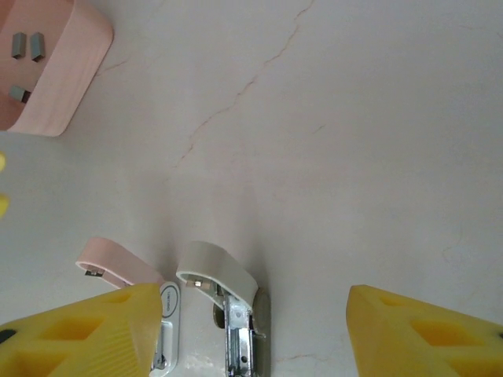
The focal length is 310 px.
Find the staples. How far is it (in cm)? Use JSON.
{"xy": [19, 45], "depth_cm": 31.8}
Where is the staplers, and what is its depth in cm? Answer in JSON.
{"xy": [224, 278], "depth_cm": 14.1}
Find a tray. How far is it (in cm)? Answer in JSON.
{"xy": [70, 86], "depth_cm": 27.8}
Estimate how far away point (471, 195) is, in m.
0.16
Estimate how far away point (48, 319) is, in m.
0.07
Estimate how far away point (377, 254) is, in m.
0.17
